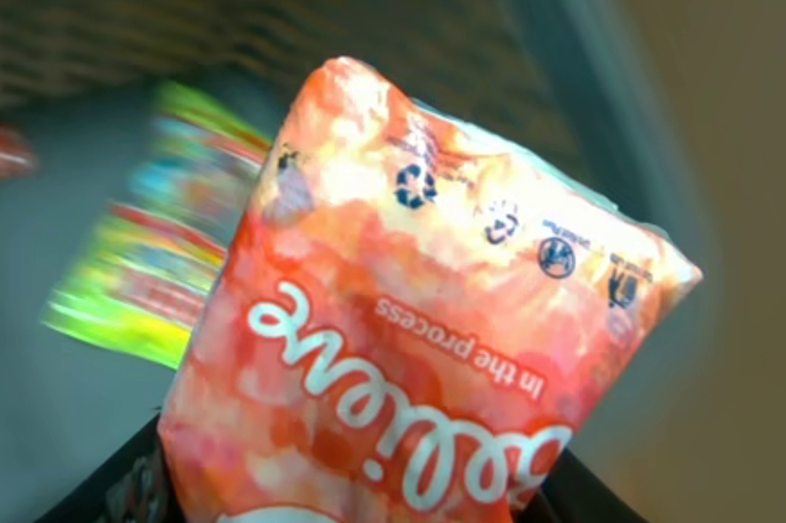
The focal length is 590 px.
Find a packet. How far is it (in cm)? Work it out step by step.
Location: (443, 297)
Edge pixels: (223, 270), (560, 450)
Size in pixels = sqrt((560 - 223)**2 + (450 - 270)**2) = 382 px
Actual size ~ 4.3 cm
Depth = focal length * actual size / size in pixels = 590 * 4.3 / 382 = 6.6 cm
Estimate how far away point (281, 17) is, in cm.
40.4
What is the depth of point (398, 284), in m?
0.06
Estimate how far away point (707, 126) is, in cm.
48.6
